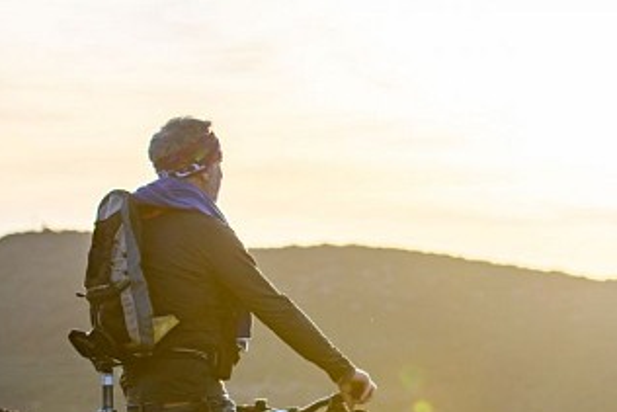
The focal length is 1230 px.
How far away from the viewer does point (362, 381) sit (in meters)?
6.67

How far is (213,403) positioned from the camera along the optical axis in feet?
21.2

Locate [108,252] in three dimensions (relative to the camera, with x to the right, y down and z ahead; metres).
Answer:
(-1.01, 0.25, 6.46)

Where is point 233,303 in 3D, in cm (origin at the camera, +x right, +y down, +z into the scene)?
(-40, 52, 663)

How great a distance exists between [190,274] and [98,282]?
18.6 inches

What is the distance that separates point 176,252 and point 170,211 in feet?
0.70

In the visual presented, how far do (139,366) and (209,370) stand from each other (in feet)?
1.18

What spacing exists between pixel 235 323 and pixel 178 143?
1.00 m

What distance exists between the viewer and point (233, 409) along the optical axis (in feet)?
21.9

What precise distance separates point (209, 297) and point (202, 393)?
502 millimetres

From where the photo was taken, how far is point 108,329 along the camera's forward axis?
6.47 meters

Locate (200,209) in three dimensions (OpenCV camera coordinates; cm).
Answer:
(-55, 3, 647)

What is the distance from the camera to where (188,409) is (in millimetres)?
6426

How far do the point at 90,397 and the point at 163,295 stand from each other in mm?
72326

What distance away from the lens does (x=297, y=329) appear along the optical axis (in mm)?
6391

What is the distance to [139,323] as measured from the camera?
6336 millimetres

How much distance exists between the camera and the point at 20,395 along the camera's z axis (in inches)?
3110

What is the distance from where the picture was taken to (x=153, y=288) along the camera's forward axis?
6.47m
